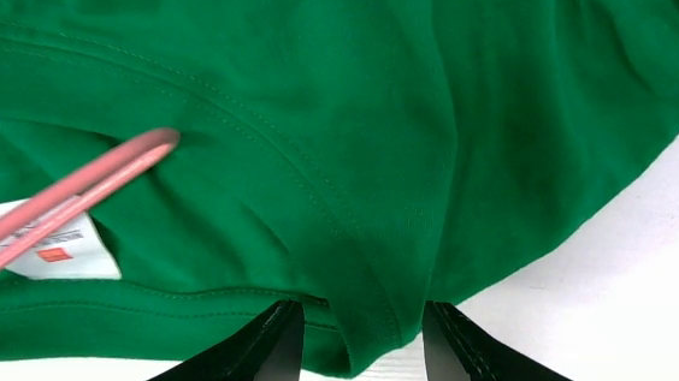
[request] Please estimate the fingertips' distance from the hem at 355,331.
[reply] Approximately 1.0 cm.
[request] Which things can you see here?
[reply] I can see green fabric, a white tag, a long pink object, two black gripper fingers and a white surface.
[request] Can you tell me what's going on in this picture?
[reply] A green piece of stitched fabric lies crumpled on a white surface, with two dark gripper fingers at the bottom edge and a pink object reaching in from the left.
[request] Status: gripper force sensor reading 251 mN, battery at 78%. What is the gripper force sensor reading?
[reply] The gripper force sensor is reading 251 mN.
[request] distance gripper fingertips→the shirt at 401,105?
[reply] The gap is 6.3 cm.
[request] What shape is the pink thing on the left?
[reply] Long and thin with a rounded end
